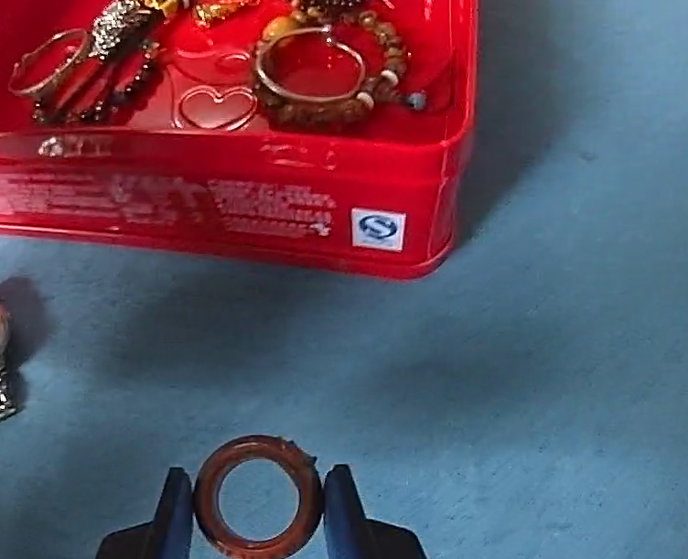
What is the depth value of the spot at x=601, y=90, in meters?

Its depth is about 0.226 m.

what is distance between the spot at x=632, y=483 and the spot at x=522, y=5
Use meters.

My estimate is 0.223 m.

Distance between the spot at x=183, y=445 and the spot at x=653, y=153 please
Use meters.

Close to 0.217 m.

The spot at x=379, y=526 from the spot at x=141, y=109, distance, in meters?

My estimate is 0.202 m.

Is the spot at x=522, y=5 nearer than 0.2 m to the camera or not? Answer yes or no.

No

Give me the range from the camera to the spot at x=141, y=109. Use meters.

About 0.227 m.

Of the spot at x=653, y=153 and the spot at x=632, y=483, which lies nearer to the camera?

The spot at x=632, y=483 is in front.

